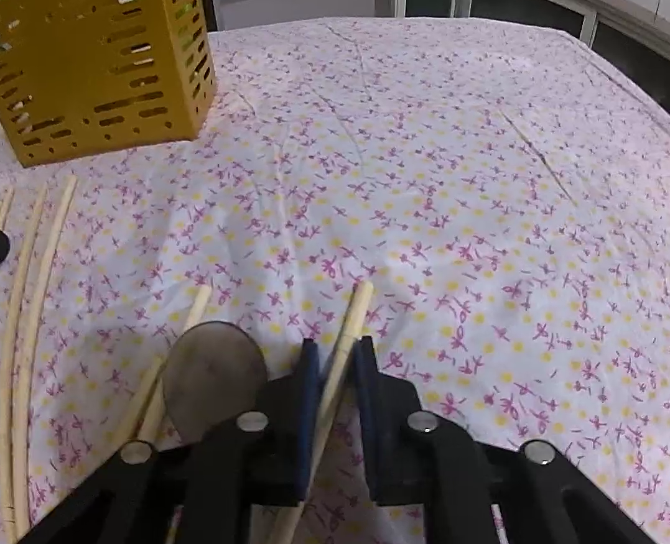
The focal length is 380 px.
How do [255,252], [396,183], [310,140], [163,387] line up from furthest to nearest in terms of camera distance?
[310,140] → [396,183] → [255,252] → [163,387]

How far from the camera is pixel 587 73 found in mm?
271

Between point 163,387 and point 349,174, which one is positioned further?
point 349,174

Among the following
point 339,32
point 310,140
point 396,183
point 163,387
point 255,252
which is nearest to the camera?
point 163,387

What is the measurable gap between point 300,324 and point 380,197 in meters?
0.07

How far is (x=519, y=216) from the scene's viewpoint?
16.0 centimetres

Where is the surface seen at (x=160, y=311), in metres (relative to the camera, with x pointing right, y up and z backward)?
(-0.068, -0.016, -0.138)

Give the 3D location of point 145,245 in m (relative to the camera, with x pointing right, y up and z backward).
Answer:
(-0.086, 0.011, -0.159)

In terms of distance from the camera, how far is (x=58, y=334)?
0.13 m

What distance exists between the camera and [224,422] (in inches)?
3.12

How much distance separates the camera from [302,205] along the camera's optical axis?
0.17 meters

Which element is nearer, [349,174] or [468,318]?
[468,318]

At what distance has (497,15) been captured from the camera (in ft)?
3.40

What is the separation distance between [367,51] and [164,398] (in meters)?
0.29

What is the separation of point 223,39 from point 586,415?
400mm

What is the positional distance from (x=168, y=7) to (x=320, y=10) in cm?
104.7

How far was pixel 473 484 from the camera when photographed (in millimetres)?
59

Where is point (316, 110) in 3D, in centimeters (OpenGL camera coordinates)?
(-1.1, 9.8, -21.9)

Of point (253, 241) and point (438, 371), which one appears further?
point (253, 241)

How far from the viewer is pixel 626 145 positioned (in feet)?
0.65

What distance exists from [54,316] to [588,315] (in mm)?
225

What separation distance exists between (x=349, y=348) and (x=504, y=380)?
0.05 metres

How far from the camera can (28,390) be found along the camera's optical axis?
0.373 ft
